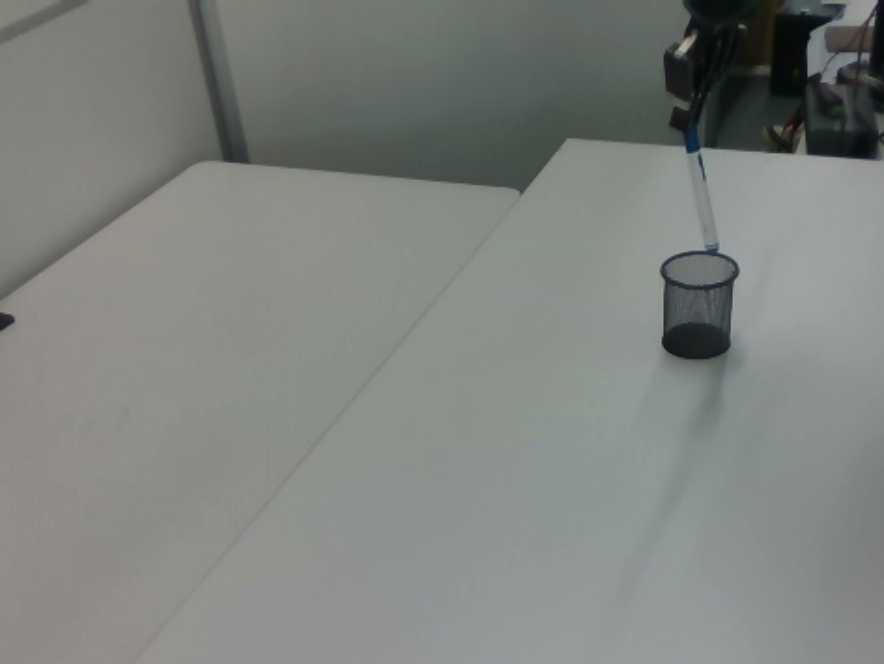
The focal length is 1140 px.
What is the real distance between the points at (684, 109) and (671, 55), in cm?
7.9
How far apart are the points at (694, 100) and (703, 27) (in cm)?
8.2
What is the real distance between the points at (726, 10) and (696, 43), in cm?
4.1
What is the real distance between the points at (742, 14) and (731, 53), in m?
0.088
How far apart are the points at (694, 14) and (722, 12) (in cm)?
2.8
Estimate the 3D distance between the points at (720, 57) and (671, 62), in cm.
7.2
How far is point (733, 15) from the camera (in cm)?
108.6
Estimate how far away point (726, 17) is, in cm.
108.6
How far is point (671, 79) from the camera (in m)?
1.132
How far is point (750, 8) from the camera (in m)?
1.089
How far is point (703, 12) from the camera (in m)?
1.089
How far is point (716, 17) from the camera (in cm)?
108.8
